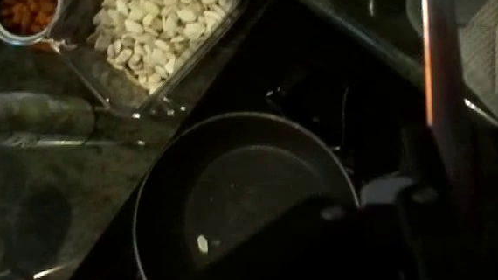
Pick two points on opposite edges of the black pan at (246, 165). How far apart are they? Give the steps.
Real size ≈ 19.2 cm
Edges: (133, 232), (322, 142)
Size in the image = √((322 - 133)² + (232 - 142)²) = 209 px
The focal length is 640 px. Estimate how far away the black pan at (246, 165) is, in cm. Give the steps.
Distance = focal length × real size / size in the image = 640 × 19.2 / 209 = 58.8 cm
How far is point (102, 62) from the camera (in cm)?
64.4
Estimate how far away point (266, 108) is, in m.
0.622
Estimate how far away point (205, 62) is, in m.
0.658
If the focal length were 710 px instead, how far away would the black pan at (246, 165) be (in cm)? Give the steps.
Distance = focal length × real size / size in the image = 710 × 19.2 / 209 = 65.2 cm
